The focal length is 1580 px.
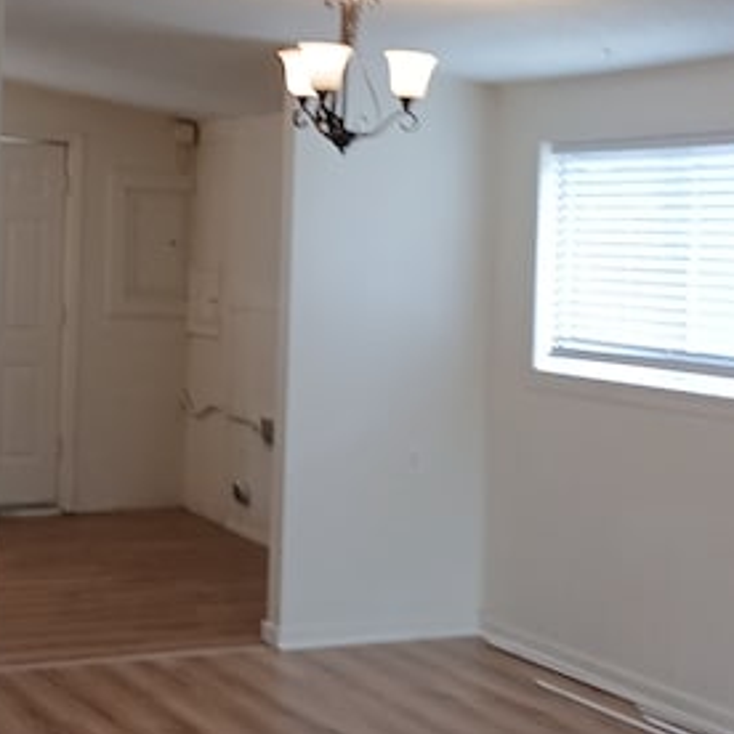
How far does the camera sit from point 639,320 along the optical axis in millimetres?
5640

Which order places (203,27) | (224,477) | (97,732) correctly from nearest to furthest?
1. (97,732)
2. (203,27)
3. (224,477)

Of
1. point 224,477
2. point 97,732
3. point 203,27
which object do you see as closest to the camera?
point 97,732

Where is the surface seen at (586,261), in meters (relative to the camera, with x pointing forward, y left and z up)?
(5.91, -0.82, 0.39)

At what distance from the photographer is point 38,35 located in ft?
21.9

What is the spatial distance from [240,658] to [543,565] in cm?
119

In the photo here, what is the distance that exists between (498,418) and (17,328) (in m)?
3.53

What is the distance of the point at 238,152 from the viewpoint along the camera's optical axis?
8.53m

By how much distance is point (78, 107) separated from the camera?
8799 millimetres

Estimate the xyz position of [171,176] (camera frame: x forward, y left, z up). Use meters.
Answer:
(9.10, 1.13, 1.10)

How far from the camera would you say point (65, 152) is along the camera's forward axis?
8846 mm

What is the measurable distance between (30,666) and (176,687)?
59cm

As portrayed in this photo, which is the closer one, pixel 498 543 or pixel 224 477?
pixel 498 543

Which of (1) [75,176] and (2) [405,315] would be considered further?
(1) [75,176]

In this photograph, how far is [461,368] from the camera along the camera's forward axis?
6337 millimetres

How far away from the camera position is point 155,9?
554 cm

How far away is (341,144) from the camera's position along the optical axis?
4.25 metres

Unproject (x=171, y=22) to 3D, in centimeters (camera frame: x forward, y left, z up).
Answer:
(577, 72, 127)

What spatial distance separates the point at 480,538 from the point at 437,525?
20 cm

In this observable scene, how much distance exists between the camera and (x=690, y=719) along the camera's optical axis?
5.31 meters

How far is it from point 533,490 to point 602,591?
1.78ft

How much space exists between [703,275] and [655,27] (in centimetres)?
97

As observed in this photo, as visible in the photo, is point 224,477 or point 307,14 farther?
point 224,477
